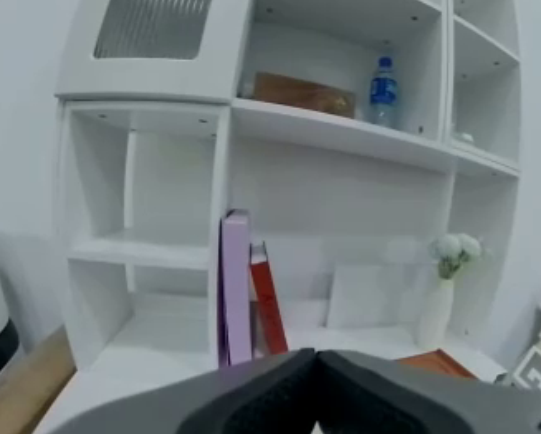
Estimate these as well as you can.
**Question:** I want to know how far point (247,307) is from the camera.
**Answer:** 40.4 cm

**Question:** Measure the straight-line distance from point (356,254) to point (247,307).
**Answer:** 43.6 cm

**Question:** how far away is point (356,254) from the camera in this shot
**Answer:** 71.8 cm

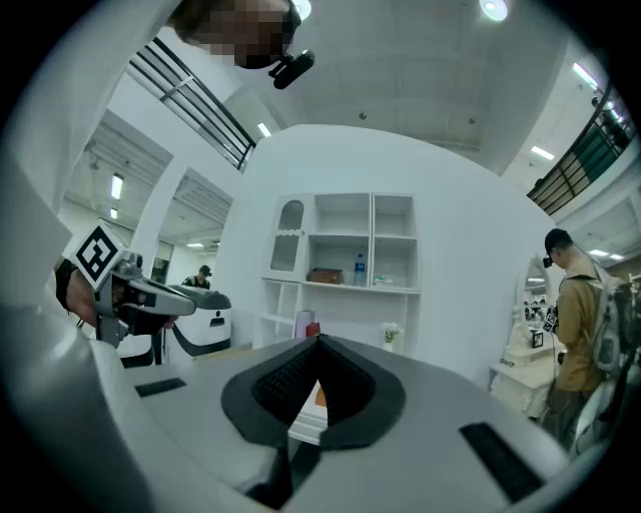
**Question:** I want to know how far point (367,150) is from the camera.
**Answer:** 140.5 cm

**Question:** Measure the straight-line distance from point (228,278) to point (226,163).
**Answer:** 160.1 cm

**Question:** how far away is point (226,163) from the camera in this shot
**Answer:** 172.6 cm

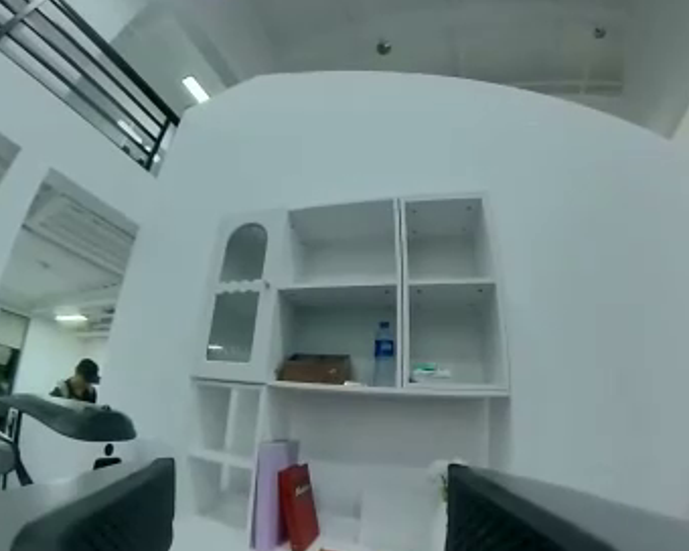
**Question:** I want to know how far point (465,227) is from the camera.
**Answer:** 116.3 cm

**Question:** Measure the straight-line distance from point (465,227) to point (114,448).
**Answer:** 169.0 cm

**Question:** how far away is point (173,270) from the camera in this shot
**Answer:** 163.4 cm

